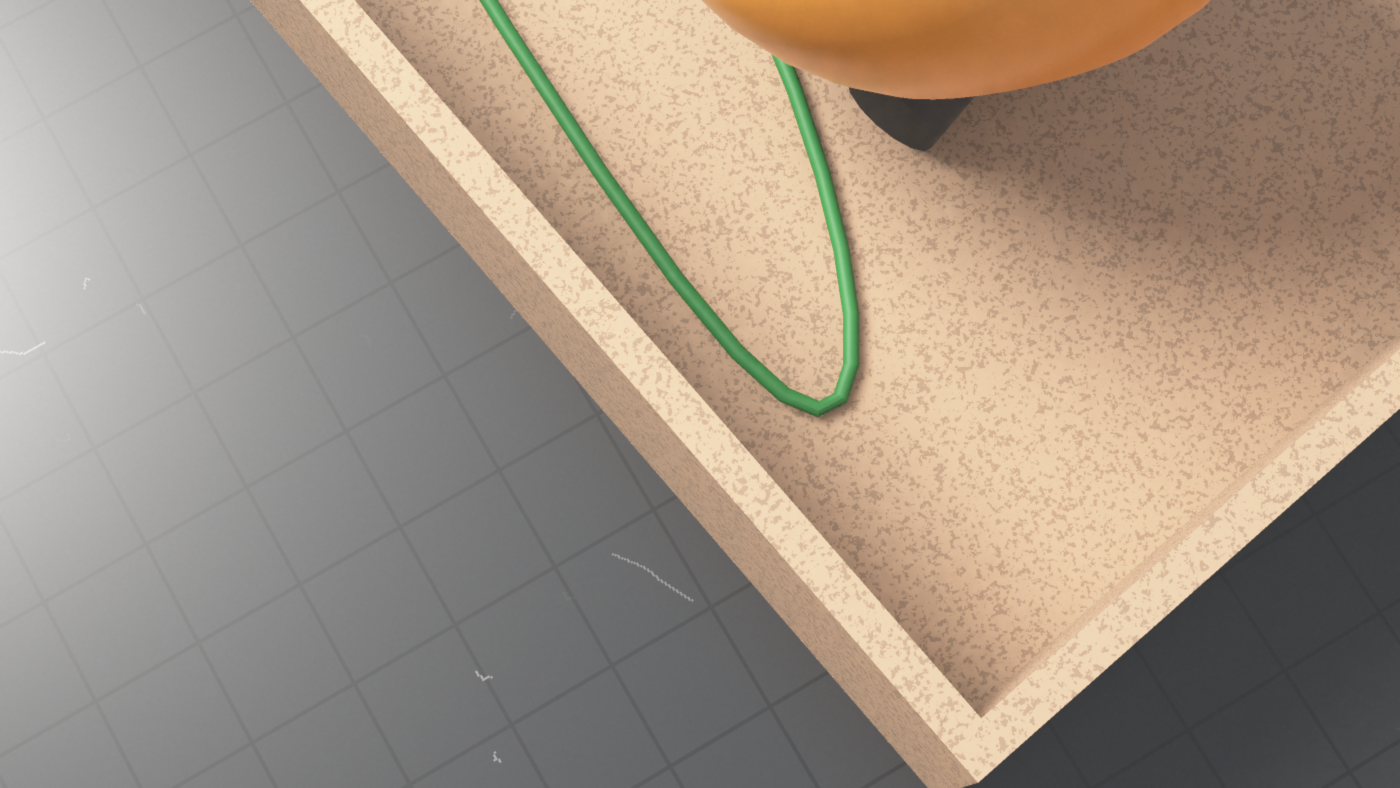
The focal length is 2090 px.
From where the picture was taken, pixel column 629, row 40 is about twenty inches away.
From where the picture was taken, pixel column 1192, row 377 is about nineteen inches away.
From where the picture was taken, pixel column 955, row 185 is about nineteen inches away.
From where the picture was taken, pixel column 869, row 787 is about eighteen inches away.
From where the picture was taken, pixel column 1329, row 27 is about twenty inches away.
From where the picture was taken, pixel column 835, row 512 is about nineteen inches away.
